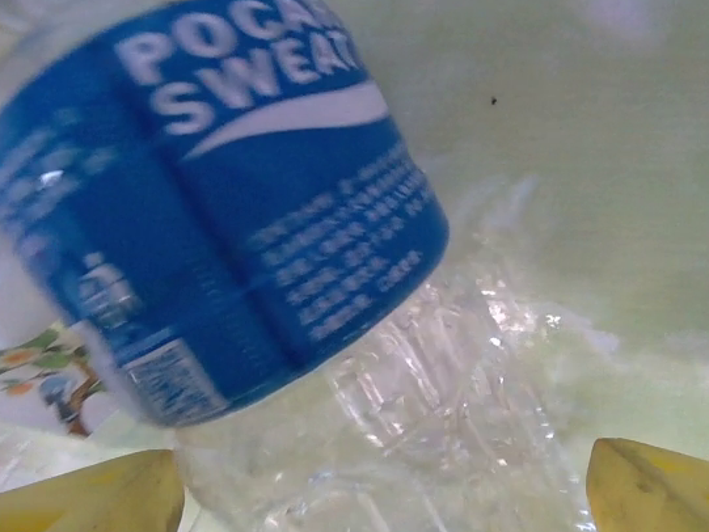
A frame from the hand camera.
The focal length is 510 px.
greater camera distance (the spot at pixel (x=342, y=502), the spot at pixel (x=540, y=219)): spot at pixel (x=342, y=502)
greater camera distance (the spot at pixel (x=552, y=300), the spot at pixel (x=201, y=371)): spot at pixel (x=552, y=300)
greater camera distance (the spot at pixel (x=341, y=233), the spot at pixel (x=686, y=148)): spot at pixel (x=686, y=148)
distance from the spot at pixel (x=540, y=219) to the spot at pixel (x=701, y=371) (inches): 1.9
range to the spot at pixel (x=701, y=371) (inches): 4.2
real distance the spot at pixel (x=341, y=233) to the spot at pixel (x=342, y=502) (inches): 4.2
